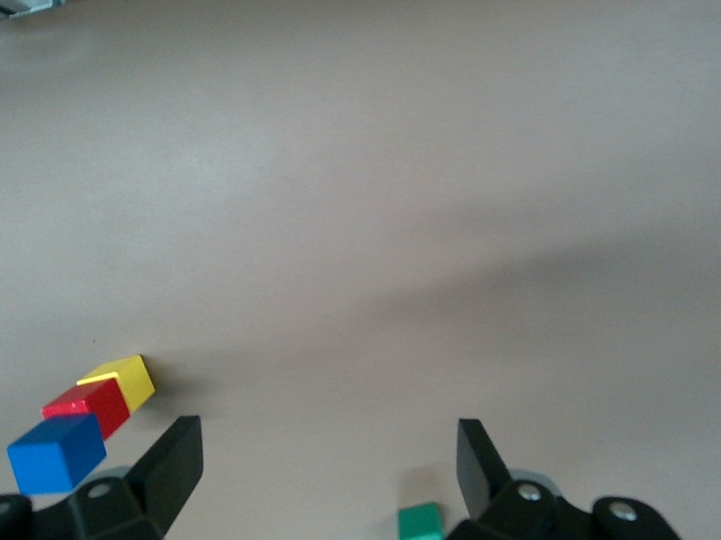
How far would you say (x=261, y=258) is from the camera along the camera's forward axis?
18.68 inches

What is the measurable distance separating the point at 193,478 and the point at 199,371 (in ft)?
1.287

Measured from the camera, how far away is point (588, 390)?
1.626ft

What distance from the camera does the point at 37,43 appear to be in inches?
17.08

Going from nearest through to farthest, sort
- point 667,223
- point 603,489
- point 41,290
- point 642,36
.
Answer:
point 642,36, point 667,223, point 41,290, point 603,489

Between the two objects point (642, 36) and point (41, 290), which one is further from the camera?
point (41, 290)

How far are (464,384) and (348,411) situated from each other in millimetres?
138

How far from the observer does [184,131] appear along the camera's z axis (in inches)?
17.63

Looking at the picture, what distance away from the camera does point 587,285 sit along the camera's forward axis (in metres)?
0.468

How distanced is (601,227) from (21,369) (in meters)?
0.679

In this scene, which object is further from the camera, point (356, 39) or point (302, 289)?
point (302, 289)

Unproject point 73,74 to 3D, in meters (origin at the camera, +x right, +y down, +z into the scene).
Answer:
(-0.295, -0.201, 0.439)

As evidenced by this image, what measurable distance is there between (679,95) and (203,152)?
48.0 centimetres

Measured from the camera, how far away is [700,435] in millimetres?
503

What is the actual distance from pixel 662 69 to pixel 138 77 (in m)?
0.519

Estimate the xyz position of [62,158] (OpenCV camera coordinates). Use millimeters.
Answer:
(-319, -121, 458)

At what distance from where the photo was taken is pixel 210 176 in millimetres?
457

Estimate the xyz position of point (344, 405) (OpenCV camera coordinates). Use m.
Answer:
(-0.022, 0.157, 0.510)

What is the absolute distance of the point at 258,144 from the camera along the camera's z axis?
0.448m

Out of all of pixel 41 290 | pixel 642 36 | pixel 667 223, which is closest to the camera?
pixel 642 36

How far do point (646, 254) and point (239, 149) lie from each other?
44.2 cm

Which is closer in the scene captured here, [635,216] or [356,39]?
[356,39]

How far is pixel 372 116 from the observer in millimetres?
438
